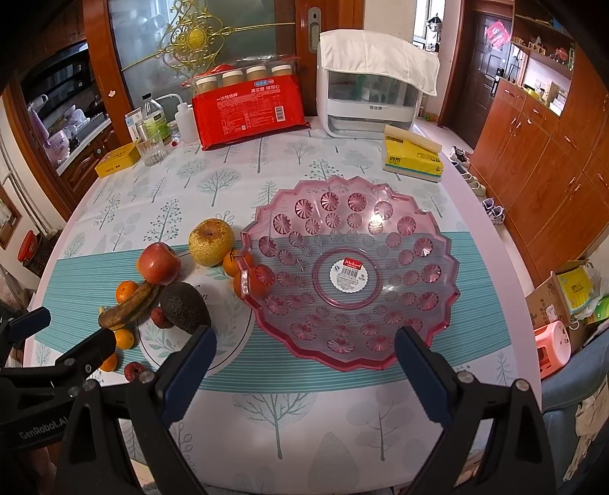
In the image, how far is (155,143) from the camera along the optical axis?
0.494 meters

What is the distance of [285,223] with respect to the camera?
0.328 m

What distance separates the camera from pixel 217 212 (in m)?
0.404

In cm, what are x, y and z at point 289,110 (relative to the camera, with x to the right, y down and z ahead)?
(-4.3, -40.2, 52.2)

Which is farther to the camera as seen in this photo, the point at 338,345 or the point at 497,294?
the point at 497,294

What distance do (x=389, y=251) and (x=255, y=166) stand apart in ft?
1.125

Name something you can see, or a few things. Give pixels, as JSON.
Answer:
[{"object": "pink stool", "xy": [552, 348]}]

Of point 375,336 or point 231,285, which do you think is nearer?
point 375,336

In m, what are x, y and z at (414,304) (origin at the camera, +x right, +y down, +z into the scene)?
(0.137, 0.053, 0.266)

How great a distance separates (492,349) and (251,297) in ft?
1.165

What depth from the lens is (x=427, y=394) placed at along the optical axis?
0.074 m

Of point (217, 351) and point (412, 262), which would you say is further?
point (412, 262)

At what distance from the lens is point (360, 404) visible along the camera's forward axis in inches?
9.14

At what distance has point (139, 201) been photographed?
44.0 centimetres

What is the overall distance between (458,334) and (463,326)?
15 millimetres

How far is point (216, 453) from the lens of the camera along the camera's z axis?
0.639 feet

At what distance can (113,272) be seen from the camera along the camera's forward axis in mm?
334

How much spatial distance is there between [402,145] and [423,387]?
486 millimetres
